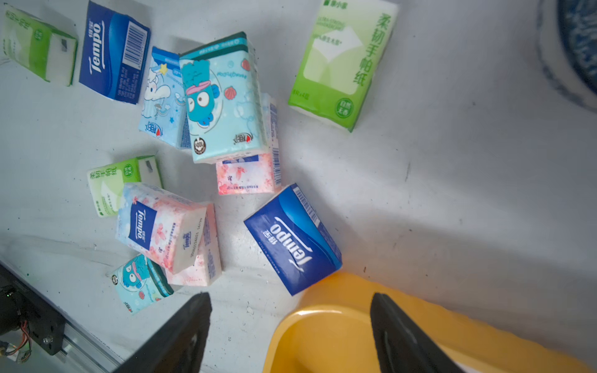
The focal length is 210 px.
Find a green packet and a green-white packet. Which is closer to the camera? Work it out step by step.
Green packet: at (351, 34), depth ≈ 13.7 cm
Green-white packet: at (50, 58), depth ≈ 23.1 cm
Compare the depths: 13.7 < 23.1
Closer to the camera: green packet
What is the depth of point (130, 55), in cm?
20.5
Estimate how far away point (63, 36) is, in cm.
23.2
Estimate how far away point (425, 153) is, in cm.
15.8
